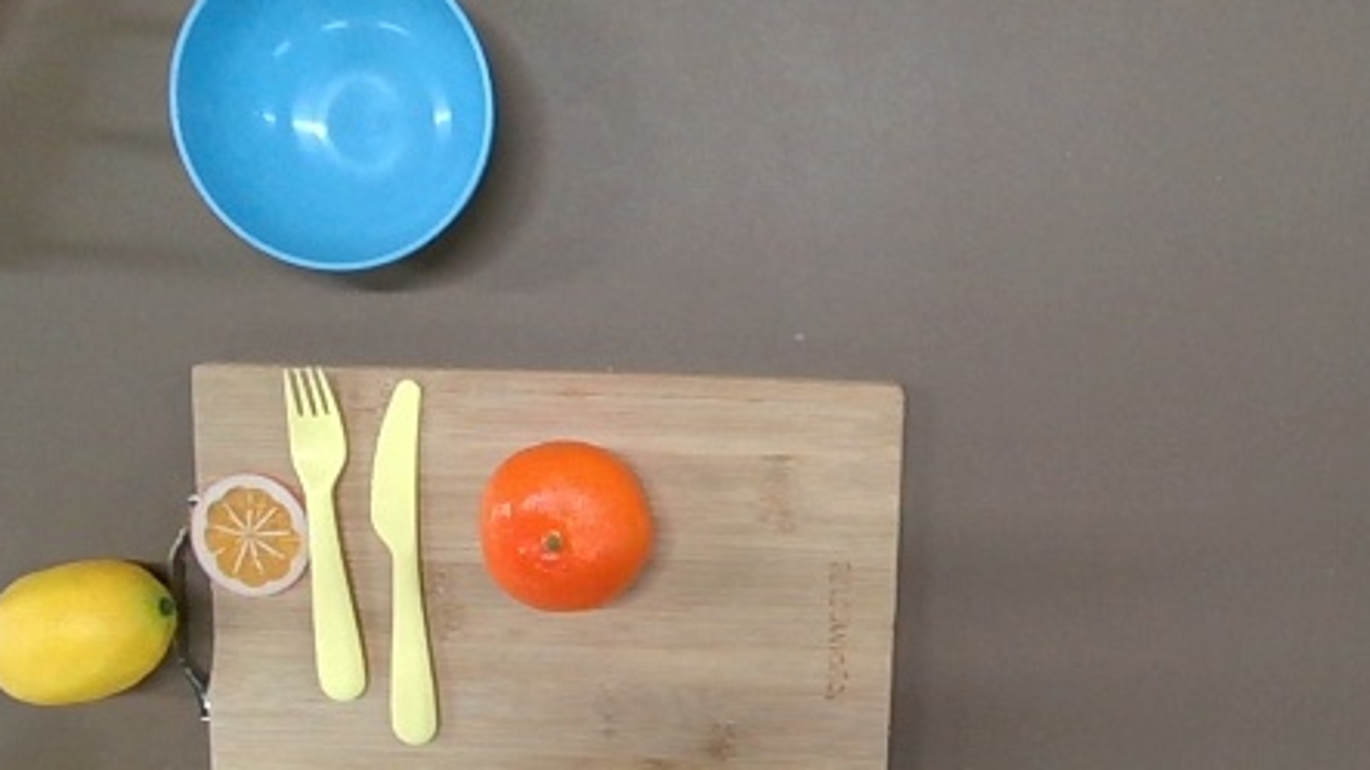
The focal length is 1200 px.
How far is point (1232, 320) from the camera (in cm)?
55.7
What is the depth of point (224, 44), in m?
0.51
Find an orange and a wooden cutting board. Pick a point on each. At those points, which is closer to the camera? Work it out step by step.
Orange: pixel (564, 511), depth ≈ 50.7 cm
Wooden cutting board: pixel (703, 722), depth ≈ 58.2 cm
Comparison: 50.7 < 58.2
Answer: orange
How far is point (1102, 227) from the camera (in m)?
0.55
